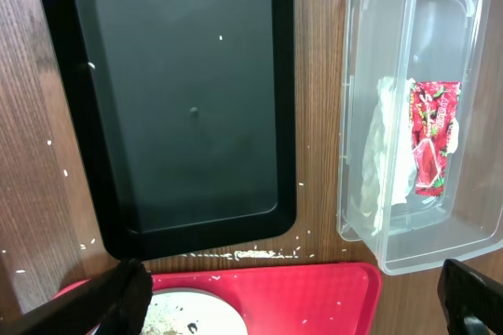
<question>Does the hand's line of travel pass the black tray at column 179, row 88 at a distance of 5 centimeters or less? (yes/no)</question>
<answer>no</answer>
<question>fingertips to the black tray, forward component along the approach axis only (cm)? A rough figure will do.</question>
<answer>22</answer>
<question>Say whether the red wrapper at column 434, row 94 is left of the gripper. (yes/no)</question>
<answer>no</answer>
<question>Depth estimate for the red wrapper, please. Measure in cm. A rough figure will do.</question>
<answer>33</answer>
